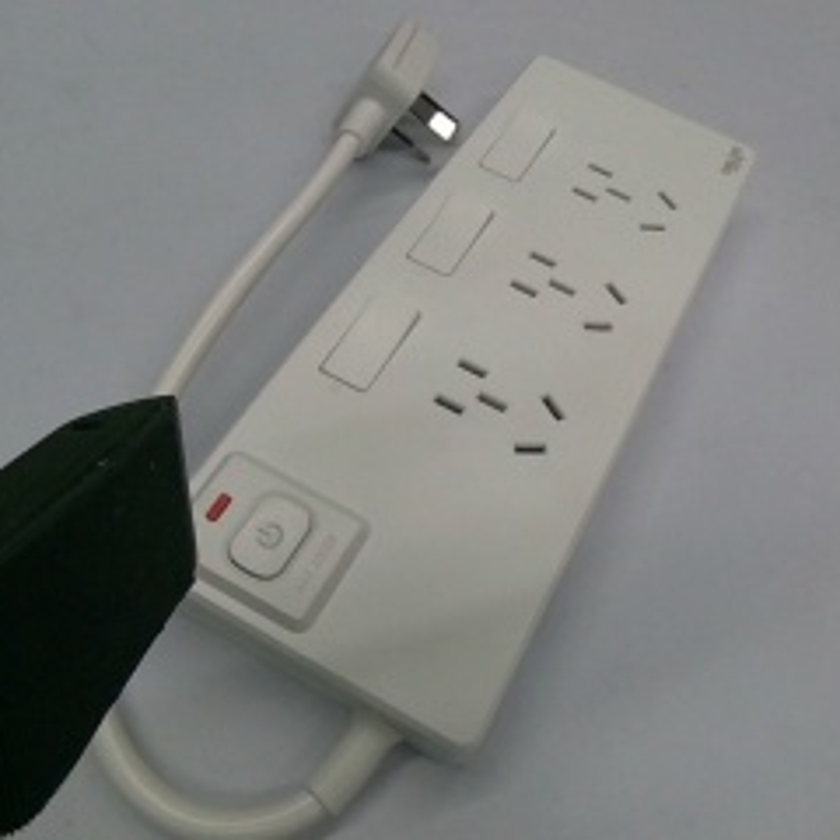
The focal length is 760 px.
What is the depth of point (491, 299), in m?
0.21
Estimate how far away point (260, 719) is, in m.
0.17
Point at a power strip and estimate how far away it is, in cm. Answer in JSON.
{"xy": [505, 383], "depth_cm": 19.7}
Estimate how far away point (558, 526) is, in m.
0.18
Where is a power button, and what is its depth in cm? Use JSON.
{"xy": [274, 537], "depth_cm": 16.7}
